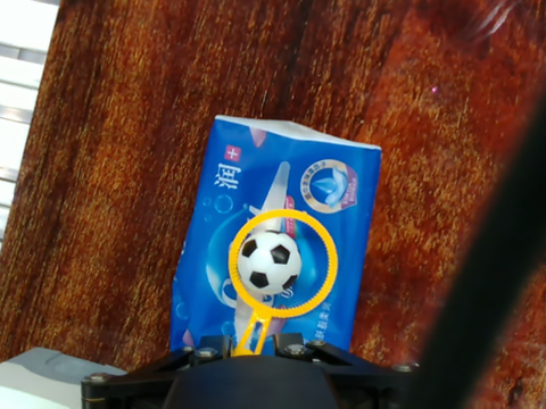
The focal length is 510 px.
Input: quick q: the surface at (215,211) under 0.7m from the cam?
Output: yes
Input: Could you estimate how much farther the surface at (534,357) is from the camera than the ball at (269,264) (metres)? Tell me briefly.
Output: 0.052m behind.
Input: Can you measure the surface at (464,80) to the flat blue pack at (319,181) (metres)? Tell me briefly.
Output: Just about 0.118m.
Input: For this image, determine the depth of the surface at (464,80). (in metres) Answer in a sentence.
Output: The camera is 0.324m from the surface at (464,80).
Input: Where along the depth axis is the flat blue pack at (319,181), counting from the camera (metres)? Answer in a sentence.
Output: I'd say 0.288m.
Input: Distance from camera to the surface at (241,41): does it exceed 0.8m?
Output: no
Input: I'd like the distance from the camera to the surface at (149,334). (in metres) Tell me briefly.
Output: Looks like 0.328m.
